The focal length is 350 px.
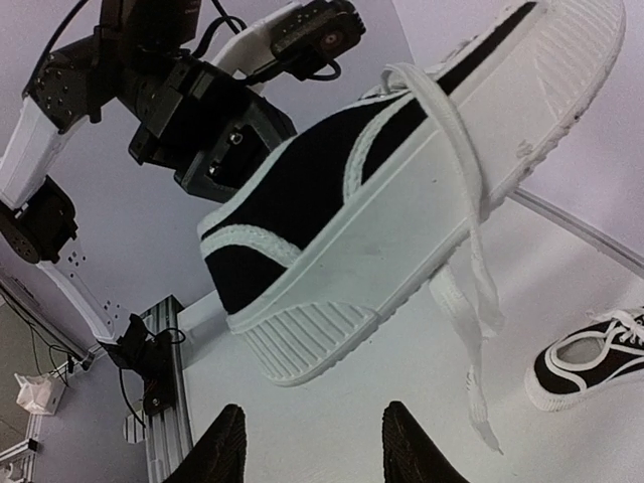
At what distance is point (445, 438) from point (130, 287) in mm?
693

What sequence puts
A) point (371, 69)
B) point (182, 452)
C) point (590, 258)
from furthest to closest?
point (371, 69) > point (182, 452) > point (590, 258)

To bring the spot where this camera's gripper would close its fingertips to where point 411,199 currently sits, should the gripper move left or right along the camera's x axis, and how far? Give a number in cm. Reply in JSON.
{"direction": "right", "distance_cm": 2.8}

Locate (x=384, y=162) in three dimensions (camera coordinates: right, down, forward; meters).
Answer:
(0.022, -0.025, 0.105)

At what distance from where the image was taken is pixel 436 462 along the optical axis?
6.1 centimetres

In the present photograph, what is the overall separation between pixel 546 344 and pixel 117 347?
646mm

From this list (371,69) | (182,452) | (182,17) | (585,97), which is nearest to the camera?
(585,97)

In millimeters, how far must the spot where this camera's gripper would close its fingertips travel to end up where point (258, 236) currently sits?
65

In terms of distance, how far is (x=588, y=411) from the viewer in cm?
27.9

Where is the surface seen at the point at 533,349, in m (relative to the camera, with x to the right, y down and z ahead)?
(0.282, 0.138, 0.371)

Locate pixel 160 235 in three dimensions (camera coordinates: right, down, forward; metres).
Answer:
(-0.325, -0.013, 0.683)

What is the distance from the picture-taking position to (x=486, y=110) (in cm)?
9.6

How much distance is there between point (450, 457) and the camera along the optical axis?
0.325 metres

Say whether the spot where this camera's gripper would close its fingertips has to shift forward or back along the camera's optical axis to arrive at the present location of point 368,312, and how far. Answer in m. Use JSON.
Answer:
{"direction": "forward", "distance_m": 0.020}

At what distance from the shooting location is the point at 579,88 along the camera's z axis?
8.4 centimetres

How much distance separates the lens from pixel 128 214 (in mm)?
638

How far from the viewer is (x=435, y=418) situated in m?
0.369

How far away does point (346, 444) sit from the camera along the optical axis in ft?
1.282

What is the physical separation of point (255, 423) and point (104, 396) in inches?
16.11

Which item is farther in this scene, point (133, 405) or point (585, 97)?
point (133, 405)

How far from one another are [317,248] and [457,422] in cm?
36.2

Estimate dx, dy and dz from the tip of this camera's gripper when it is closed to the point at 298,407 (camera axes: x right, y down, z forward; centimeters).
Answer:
(-2.6, 18.5, 36.6)

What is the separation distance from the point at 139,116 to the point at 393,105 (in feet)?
0.599

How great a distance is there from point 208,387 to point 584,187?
2.365 feet

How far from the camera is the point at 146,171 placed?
24.20 inches

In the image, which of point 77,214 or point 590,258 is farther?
point 77,214

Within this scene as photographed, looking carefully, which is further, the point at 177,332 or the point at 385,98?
the point at 177,332
